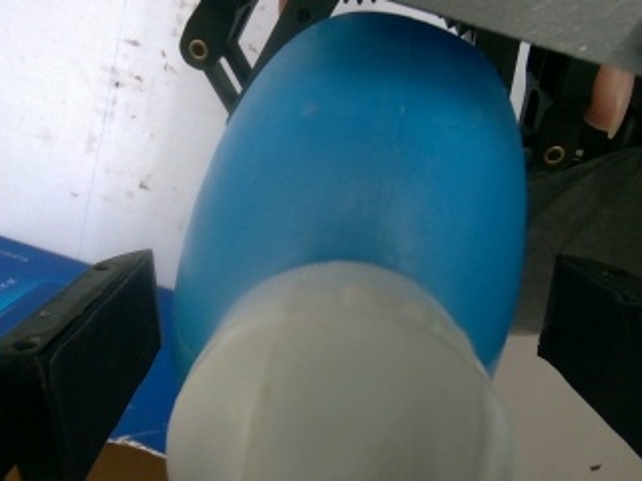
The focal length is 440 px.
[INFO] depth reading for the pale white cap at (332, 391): 5.3 cm
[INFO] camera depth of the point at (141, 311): 9.2 cm
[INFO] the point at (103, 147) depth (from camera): 32.8 cm
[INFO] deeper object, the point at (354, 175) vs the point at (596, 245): the point at (596, 245)
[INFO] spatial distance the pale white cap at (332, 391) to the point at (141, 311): 5.6 cm
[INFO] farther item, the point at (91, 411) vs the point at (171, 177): the point at (171, 177)
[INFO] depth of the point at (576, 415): 41.8 cm
